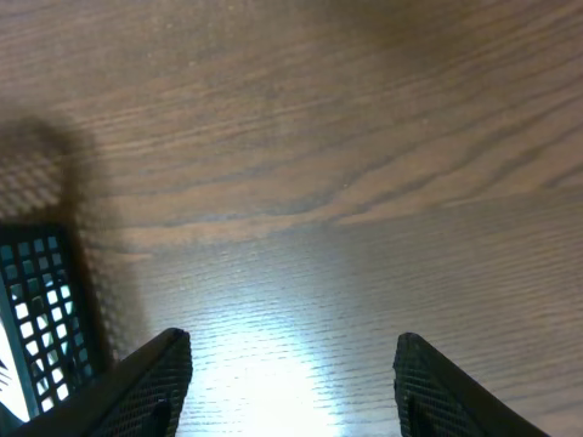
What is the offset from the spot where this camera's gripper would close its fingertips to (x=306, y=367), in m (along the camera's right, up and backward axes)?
(0.012, -0.077, -0.201)

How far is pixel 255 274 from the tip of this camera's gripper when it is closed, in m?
0.201

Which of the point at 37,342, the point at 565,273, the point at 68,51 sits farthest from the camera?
the point at 68,51

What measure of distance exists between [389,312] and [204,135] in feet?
0.612

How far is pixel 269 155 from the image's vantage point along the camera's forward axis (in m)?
0.285

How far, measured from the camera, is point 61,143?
0.303 meters

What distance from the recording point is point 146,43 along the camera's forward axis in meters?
0.288

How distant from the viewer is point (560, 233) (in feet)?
0.876

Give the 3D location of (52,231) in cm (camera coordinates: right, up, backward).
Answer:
(-17.6, -0.9, -28.9)

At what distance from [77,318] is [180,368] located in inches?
9.74

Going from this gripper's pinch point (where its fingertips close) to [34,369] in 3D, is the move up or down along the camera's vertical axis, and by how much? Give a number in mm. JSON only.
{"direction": "down", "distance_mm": 57}

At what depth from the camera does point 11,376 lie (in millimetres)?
302

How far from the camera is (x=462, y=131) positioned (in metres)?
0.268

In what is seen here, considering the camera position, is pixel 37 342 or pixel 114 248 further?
pixel 114 248

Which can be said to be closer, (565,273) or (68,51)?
(565,273)

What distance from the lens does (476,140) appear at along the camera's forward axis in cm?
26.8

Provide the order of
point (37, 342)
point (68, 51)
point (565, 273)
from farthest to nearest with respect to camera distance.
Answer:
point (68, 51) → point (565, 273) → point (37, 342)

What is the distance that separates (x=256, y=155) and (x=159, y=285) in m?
0.125

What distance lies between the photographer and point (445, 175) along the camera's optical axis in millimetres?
272

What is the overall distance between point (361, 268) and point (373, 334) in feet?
0.162

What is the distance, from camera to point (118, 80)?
29.3cm

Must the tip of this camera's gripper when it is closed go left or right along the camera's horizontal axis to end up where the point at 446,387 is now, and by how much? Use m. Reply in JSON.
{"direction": "right", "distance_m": 0.027}

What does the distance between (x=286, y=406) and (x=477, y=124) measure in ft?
0.812

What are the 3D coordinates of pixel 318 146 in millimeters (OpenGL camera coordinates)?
(19, 51, -280)

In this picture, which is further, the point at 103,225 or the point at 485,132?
the point at 103,225

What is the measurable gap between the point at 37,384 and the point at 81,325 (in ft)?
0.214

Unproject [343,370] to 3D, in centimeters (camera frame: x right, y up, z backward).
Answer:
(3.8, -11.3, -29.3)
